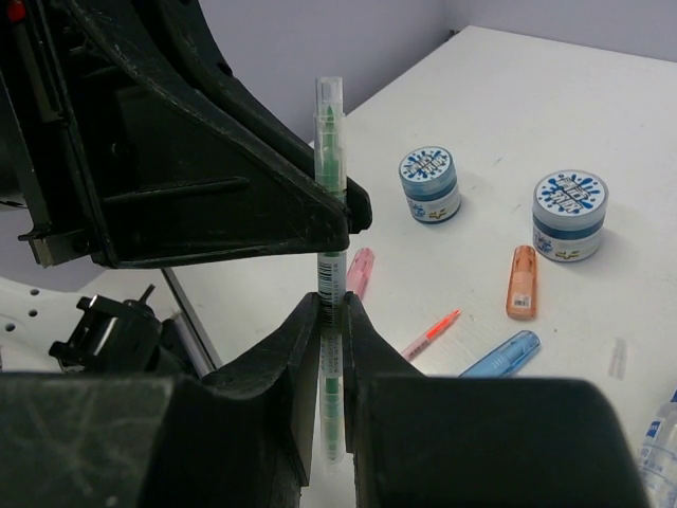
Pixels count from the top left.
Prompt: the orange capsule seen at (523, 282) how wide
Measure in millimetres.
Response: I'd say 26mm.

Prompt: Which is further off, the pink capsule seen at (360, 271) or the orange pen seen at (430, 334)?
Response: The pink capsule is farther.

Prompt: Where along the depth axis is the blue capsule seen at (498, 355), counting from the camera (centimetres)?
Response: Roughly 37.6cm from the viewpoint.

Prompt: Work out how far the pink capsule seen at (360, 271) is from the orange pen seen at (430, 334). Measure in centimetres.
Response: Close to 11.7cm.

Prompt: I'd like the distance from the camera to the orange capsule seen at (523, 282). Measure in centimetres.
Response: Depth: 41.2cm.

